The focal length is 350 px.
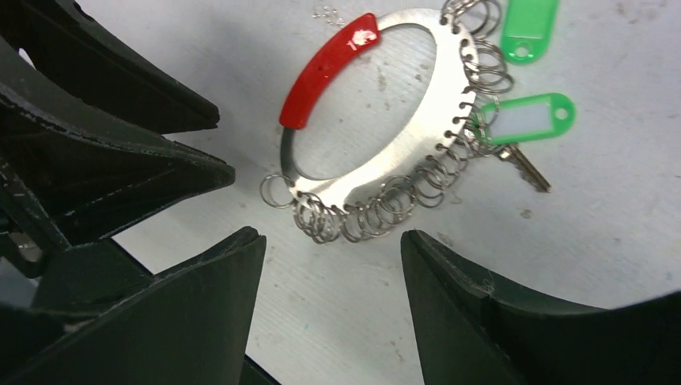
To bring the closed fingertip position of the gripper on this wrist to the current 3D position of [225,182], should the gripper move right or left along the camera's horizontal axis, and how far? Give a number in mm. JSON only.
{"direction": "left", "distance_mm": 57}

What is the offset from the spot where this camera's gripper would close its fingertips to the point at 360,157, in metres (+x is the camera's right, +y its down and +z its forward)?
(0.017, -0.039, 0.059)

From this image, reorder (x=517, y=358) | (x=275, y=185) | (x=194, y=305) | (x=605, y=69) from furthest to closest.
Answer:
(x=275, y=185) > (x=605, y=69) > (x=194, y=305) > (x=517, y=358)

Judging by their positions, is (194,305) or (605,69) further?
(605,69)

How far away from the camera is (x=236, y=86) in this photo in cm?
22.6

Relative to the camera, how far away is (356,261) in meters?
0.218

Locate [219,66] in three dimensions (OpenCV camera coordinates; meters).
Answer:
(-0.077, -0.082, 0.227)

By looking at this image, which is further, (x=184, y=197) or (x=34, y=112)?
(x=184, y=197)

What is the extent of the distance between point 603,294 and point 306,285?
168mm

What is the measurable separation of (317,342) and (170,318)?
0.600 feet

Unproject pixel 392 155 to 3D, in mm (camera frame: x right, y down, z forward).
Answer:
(31, -21, 203)

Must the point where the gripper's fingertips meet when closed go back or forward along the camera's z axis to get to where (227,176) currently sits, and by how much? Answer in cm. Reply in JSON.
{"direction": "forward", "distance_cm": 3.3}

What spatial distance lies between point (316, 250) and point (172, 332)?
15.6cm

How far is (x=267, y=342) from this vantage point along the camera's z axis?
246 mm

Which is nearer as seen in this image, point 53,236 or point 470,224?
point 53,236

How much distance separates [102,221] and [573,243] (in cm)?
23.1

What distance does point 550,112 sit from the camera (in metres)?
0.176

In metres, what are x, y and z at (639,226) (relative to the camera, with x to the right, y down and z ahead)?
(0.151, 0.017, 0.172)

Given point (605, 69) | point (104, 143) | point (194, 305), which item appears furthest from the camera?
point (605, 69)

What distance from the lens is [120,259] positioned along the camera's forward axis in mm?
275

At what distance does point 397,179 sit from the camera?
0.668 feet

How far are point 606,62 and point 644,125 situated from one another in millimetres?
35

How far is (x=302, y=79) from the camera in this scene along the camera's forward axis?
209mm

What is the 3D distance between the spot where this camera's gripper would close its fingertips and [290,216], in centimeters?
8.3

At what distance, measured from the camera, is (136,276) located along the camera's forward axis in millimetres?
273

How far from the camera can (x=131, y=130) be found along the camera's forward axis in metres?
0.137

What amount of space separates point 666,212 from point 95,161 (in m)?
0.260
